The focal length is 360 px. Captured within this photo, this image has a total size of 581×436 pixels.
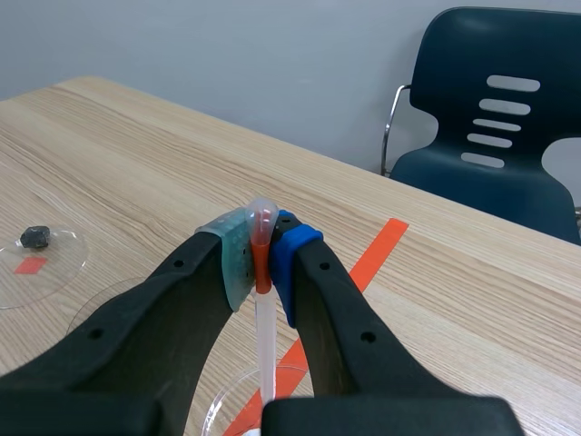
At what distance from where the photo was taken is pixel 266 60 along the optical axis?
905 millimetres

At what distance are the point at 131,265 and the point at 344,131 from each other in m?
0.837

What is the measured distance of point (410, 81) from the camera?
3.087 feet

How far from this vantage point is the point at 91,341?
6.1 centimetres

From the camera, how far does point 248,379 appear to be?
0.242 m

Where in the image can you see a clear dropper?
(264, 336)

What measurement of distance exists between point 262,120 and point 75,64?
49.5cm

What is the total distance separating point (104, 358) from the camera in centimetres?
5.7

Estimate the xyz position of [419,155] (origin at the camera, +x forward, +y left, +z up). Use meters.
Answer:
(0.993, -0.346, 0.170)

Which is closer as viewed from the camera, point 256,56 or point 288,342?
point 288,342

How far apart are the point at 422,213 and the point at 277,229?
294 mm

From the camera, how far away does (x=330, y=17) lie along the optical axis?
83.8 cm

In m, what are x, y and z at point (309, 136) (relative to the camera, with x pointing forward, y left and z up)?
(1.059, -0.038, 0.237)

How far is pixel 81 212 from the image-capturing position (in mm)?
375

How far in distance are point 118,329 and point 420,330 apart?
0.816 feet

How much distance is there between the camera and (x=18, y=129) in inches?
20.24

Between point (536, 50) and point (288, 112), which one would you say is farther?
point (288, 112)

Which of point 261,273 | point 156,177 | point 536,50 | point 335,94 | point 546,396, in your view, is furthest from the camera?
point 335,94
